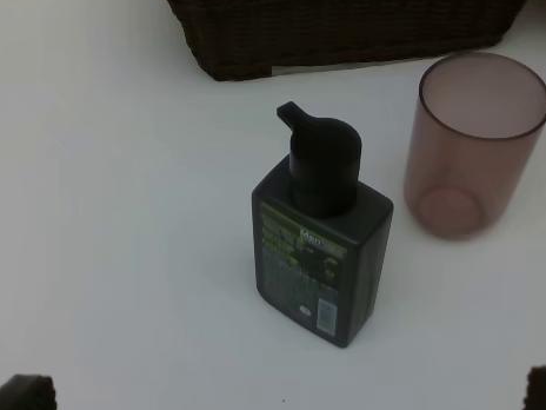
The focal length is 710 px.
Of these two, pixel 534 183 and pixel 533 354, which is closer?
pixel 533 354

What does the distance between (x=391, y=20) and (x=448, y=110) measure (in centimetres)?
12.4

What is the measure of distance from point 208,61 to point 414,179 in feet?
0.608

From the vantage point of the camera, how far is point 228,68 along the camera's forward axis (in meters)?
0.528

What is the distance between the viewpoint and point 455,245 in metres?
0.443

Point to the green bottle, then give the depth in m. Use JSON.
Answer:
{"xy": [321, 244], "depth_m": 0.329}

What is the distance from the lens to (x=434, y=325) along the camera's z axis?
408 millimetres

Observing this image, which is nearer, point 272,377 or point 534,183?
point 272,377

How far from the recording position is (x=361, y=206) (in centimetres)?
32.9

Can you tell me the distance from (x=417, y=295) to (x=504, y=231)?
75 millimetres

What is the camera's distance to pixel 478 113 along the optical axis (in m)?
0.414

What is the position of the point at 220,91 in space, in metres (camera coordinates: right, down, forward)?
(-0.039, -0.085, 0.537)

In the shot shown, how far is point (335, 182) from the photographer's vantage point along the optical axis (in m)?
0.306

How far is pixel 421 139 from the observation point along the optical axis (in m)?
0.391

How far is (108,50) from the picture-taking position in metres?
0.568

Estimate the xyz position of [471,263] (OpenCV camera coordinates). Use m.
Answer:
(0.120, 0.035, 0.434)

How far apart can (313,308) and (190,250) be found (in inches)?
4.01

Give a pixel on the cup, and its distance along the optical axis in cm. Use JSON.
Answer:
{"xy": [474, 145], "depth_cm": 36.4}
